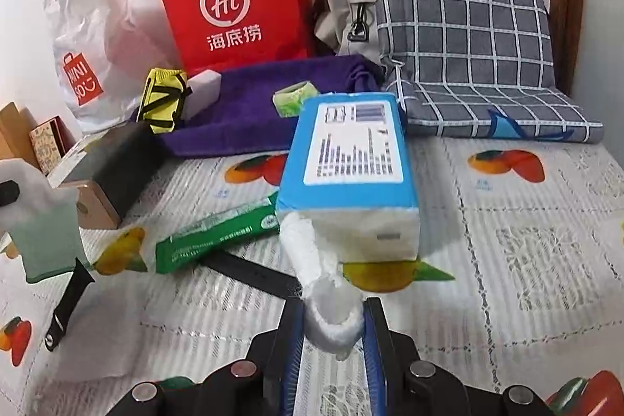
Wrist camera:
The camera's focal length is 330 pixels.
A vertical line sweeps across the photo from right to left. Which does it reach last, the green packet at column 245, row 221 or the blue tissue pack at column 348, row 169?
the green packet
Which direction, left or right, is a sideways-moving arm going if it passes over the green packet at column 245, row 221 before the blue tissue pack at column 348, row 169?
right
